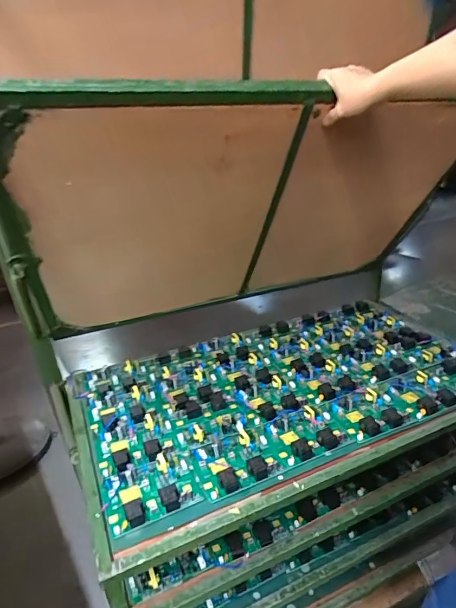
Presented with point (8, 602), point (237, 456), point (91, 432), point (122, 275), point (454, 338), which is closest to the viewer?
point (237, 456)

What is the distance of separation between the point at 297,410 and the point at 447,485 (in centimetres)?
40.3

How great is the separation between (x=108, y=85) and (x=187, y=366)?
566mm

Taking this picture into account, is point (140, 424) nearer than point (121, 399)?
Yes

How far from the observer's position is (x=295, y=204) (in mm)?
811

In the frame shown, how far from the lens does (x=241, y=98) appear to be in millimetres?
562

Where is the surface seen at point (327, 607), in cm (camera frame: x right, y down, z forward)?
(19.3, 59.3, 71.7)

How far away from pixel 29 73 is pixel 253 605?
0.916 m

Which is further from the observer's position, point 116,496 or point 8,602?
point 8,602

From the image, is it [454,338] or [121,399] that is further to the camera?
[454,338]

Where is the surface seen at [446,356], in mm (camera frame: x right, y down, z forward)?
(491, 119, 863)

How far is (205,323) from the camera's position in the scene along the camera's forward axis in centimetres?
228.9

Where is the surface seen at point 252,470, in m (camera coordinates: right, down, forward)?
(0.040, 0.262, 0.616)

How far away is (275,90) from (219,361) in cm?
56.0

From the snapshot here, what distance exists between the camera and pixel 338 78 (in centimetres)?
59.3

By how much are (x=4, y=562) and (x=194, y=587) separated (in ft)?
2.630

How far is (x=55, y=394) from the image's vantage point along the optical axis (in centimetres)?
89.9

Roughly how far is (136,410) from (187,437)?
0.136 metres

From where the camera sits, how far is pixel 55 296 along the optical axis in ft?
2.580

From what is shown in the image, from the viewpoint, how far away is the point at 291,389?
0.816 m

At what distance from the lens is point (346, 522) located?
638 millimetres

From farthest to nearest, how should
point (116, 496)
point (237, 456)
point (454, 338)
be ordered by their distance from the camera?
point (454, 338) → point (237, 456) → point (116, 496)

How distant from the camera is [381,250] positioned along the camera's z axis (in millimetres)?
1050
